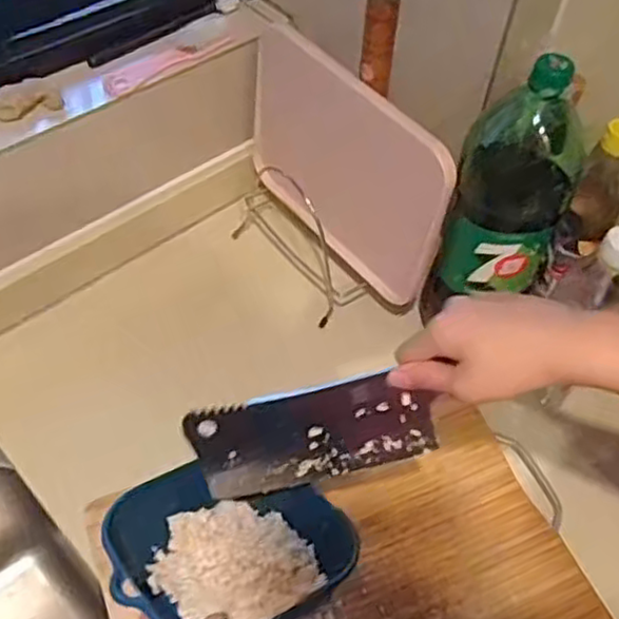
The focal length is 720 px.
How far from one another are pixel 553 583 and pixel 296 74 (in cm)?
51.1

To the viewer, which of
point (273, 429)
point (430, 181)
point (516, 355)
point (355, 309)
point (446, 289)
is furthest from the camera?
point (355, 309)

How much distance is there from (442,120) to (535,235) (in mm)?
155

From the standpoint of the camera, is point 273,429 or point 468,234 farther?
point 468,234

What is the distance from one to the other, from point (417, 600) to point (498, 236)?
31.4cm

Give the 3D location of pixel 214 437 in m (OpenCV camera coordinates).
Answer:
(-0.065, 0.088, 0.498)

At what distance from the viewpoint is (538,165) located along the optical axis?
60.0 centimetres

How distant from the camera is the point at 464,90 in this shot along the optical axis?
67.4 centimetres

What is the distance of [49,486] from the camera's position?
659mm

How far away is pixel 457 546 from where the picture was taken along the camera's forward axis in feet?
2.019

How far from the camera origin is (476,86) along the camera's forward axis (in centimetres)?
66.4

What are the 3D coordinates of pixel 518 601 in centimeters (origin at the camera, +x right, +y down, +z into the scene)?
(17.2, 24.0, 58.9)

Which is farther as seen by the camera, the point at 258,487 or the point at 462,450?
the point at 462,450

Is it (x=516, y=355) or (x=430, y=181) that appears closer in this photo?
(x=516, y=355)

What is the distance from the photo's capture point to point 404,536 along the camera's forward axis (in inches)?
24.43

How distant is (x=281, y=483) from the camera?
52.0 centimetres

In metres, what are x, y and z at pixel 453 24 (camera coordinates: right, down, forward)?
(0.129, -0.253, 0.643)

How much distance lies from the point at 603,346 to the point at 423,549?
0.939ft

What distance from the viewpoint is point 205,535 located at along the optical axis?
20.92 inches

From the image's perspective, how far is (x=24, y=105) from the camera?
0.668 m

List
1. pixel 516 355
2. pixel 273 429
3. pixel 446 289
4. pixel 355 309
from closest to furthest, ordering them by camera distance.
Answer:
1. pixel 516 355
2. pixel 273 429
3. pixel 446 289
4. pixel 355 309

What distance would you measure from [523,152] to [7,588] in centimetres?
68.5

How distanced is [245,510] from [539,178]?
0.366 metres
